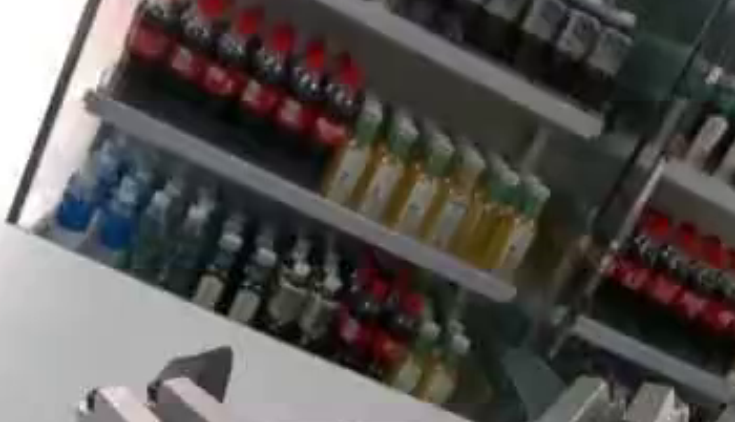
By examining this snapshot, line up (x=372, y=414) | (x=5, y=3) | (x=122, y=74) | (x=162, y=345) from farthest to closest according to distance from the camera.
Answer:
1. (x=5, y=3)
2. (x=122, y=74)
3. (x=372, y=414)
4. (x=162, y=345)

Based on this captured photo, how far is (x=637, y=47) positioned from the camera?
1.34 metres

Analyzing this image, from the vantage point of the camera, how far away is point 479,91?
5.382ft

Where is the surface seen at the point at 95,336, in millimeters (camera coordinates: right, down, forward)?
(-180, 83, 450)

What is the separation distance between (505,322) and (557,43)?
21.45 inches

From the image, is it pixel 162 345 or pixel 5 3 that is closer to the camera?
pixel 162 345

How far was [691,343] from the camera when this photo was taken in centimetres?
149.5

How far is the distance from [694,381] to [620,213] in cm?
45.4

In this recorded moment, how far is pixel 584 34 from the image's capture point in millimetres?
1315

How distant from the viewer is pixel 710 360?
4.897 ft

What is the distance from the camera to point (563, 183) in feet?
4.53

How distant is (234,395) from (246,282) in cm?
87.2

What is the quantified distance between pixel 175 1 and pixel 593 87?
810 mm

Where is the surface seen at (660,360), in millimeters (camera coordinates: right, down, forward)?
(592, 302, 1441)

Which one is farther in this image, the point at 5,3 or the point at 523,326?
the point at 5,3

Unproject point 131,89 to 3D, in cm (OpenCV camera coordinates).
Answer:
(-43.2, -22.2, 123.8)

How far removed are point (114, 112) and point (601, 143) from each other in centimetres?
89.8

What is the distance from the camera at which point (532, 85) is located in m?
1.33

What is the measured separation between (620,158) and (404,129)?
39.0 centimetres

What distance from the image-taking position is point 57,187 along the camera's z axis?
4.120ft

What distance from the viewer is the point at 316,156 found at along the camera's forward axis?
1.31m

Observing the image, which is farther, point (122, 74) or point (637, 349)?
point (637, 349)

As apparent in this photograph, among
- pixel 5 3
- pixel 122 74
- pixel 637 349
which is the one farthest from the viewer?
pixel 5 3
